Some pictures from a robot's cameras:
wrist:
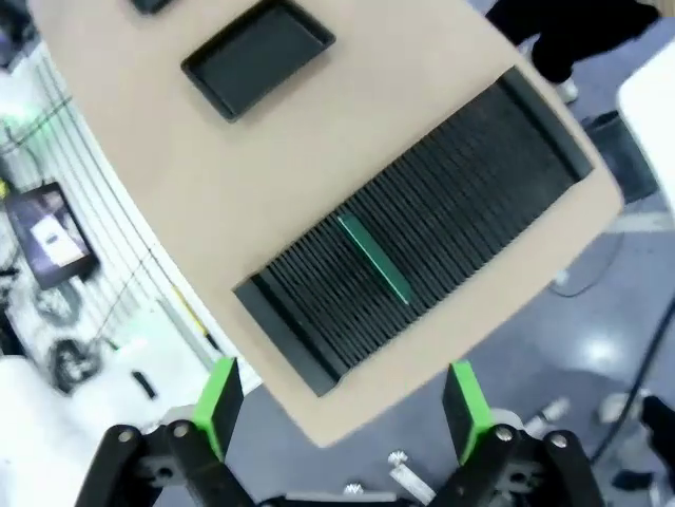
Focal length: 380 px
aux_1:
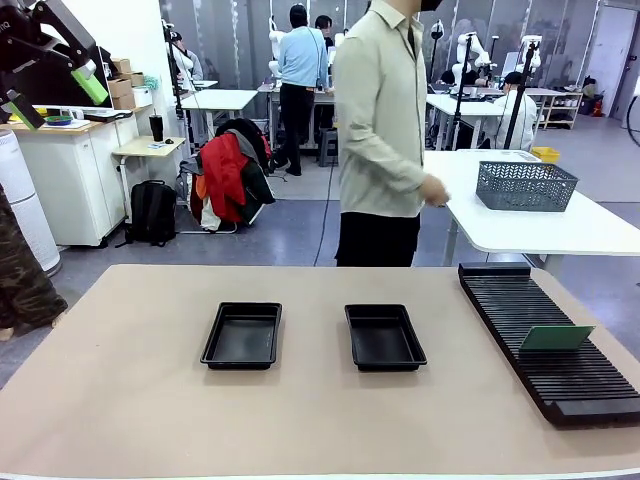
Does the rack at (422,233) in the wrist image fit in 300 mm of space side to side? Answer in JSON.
{"result": true}
